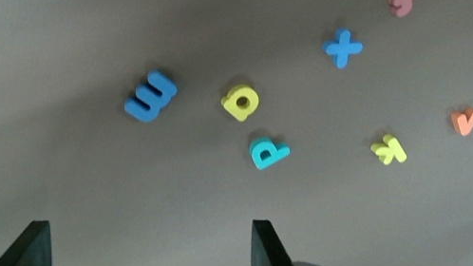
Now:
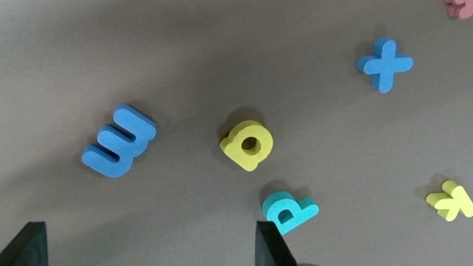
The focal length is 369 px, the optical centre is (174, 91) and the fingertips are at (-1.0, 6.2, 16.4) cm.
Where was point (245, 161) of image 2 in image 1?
[238, 114]
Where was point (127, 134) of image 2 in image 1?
[157, 91]
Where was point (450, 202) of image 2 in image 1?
[387, 150]
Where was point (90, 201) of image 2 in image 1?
[127, 139]
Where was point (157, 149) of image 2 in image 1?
[176, 102]
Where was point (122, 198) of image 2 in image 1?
[149, 137]
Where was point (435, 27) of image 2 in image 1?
[380, 22]
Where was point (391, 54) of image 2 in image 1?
[347, 40]
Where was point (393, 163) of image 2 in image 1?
[346, 120]
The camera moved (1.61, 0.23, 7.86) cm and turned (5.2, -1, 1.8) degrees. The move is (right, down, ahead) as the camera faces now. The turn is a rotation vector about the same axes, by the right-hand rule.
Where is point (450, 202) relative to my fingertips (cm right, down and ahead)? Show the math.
Match in image 1: (387, 150)
Lens distortion: small
Corrected for the turn = (387, 150) rotated by (-5.2, 1, -1.8) degrees = (402, 179)
Disparity in x = 402 - 450 = -48 px
Pixels from centre = 402 - 174 = 228 px
Depth = (focal length * move right - pixels from centre * move ahead) / disparity = (369 * 1.61 - 228 * 7.86) / (-48) = (594.09 - 1792.08) / (-48) = -1197.99 / (-48) = 25.0 cm
Right of the camera: about 18.9 cm
Down from the camera: about 7.6 cm
Offset = (right, down, depth) - fingertips = (18.9, 7.6, 25.0) - (-1.0, 6.2, 16.4) = (19.9, 1.4, 8.6) cm
Is that point where the fingertips would close? no
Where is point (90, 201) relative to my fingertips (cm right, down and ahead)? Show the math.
Match in image 1: (127, 139)
Lens distortion: small
Corrected for the turn = (127, 139) rotated by (-5.2, 1, -1.8) degrees = (135, 175)
Disparity in x = 135 - 90 = 45 px
Pixels from centre = 135 - 174 = -39 px
Depth = (focal length * move right - pixels from centre * move ahead) / disparity = (369 * 1.61 - (-39) * 7.86) / 45 = (594.09 - (-306.54)) / 45 = 900.63 / 45 = 20.0 cm
Right of the camera = (x - centre x) * depth / focal length = (90 - 174) * 20.0 / 369 = -4.6 cm
Down from the camera = (y - centre y) * depth / focal length = (201 - 91) * 20.0 / 369 = 6.0 cm
Offset = (right, down, depth) - fingertips = (-4.6, 6.0, 20.0) - (-1.0, 6.2, 16.4) = (-3.6, -0.2, 3.6) cm
Is that point where the fingertips would close? no
